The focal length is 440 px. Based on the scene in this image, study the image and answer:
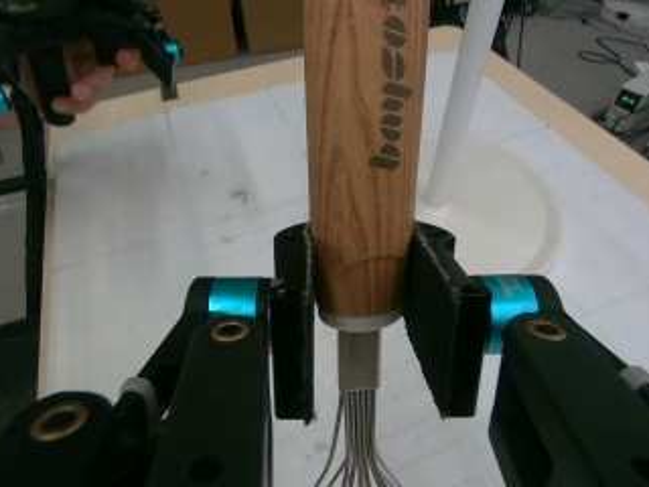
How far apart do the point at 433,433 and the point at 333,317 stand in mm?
205

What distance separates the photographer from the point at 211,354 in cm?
6.2

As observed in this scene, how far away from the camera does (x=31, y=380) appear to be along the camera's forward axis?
37.4cm

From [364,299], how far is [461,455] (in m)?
0.209

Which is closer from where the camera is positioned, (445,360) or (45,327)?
(445,360)

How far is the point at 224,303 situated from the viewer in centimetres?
7.9

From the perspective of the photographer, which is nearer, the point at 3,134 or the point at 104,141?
the point at 104,141

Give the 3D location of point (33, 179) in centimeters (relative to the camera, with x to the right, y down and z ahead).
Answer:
(-30.4, -6.7, 45.0)

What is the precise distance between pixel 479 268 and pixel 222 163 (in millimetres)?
266

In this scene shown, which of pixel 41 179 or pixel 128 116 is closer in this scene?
pixel 41 179

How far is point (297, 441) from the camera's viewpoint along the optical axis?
0.868 ft

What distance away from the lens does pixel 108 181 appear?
1.410ft

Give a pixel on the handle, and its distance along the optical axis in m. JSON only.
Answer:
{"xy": [362, 161], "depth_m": 0.084}

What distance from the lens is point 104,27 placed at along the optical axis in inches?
11.73

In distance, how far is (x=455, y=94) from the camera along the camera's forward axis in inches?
12.11

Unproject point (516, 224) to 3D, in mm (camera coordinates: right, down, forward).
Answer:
(157, -16, 364)

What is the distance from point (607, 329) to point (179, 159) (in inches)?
15.85

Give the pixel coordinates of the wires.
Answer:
[351, 447]

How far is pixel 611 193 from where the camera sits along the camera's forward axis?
0.402 meters
